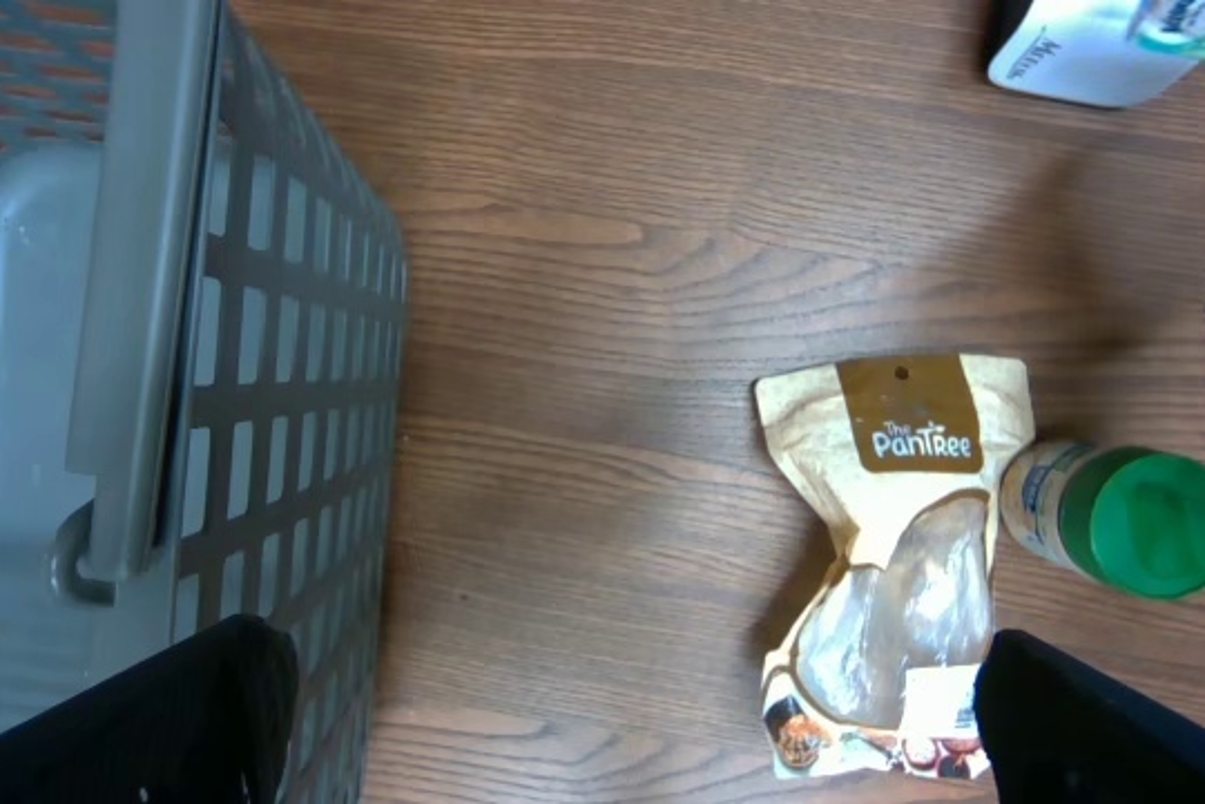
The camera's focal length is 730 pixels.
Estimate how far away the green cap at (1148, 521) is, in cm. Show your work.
Real size ≈ 6.3 cm
Opposite edges: (1131, 591), (1165, 454)
Size in the image = sqrt((1165 - 1131)^2 + (591 - 454)^2) = 141 px
Distance from the camera = focal length * real size / size in the image = 730 * 6.3 / 141 = 32.6 cm
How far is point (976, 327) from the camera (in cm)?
40.3
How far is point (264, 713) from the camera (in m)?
0.093
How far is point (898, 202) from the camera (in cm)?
40.3
